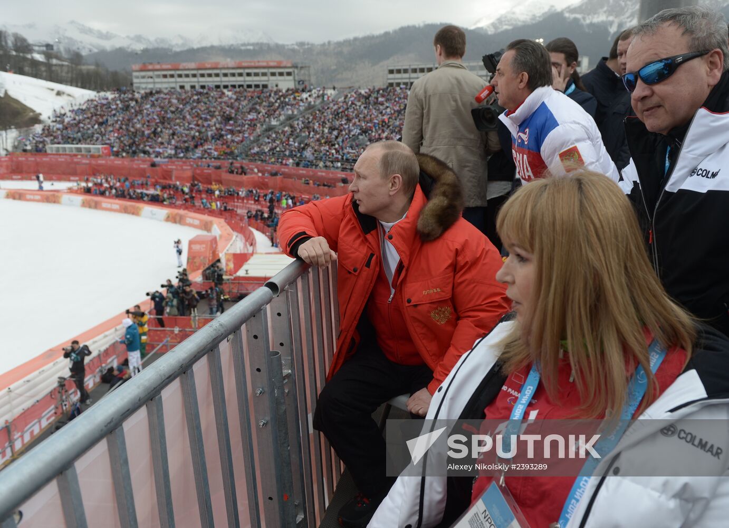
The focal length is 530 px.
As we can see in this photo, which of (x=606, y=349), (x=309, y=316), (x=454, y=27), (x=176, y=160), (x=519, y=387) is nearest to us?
(x=606, y=349)

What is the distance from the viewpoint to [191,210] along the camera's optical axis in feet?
83.1

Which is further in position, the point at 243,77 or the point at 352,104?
the point at 243,77

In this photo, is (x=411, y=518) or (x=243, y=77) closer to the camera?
(x=411, y=518)

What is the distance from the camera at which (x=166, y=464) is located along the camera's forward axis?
48.1 inches

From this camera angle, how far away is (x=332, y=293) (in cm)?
237

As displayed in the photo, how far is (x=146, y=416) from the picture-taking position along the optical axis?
117cm

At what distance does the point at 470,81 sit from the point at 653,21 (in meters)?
1.86

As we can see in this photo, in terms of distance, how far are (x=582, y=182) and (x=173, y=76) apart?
266 ft

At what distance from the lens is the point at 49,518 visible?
0.90 metres

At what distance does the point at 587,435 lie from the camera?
1.23 meters

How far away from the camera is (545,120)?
2.61 meters

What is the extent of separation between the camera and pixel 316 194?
24.4 m

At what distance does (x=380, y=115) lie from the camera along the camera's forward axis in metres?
41.4

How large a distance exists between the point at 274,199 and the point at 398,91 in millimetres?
24586

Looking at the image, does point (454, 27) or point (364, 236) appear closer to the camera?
point (364, 236)

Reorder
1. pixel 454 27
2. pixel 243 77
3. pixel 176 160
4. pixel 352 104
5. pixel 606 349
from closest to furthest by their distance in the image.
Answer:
pixel 606 349, pixel 454 27, pixel 176 160, pixel 352 104, pixel 243 77

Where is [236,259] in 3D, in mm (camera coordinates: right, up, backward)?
(-3740, 131, -15438)

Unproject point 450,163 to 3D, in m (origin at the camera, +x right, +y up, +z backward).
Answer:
(0.56, 0.66, -3.49)

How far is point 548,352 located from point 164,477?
94 cm

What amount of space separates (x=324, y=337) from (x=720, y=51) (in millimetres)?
1737

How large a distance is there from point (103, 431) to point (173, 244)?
20.8 m

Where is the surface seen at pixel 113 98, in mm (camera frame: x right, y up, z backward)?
(-27762, 18265, -58562)
